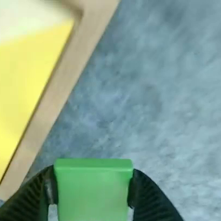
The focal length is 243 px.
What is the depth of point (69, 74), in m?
0.11
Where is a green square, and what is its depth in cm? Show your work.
Pixel: (93, 197)
Opposite edges: (57, 190), (128, 190)
Apparent size = 128 - 57 = 71 px
Real size ≈ 3.4 cm
Depth = focal length · real size / apparent size = 243 · 3.4 / 71 = 11.6 cm
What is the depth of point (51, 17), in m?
0.10
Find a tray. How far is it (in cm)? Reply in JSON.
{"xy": [69, 87], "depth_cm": 10.9}
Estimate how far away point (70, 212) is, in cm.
12.3
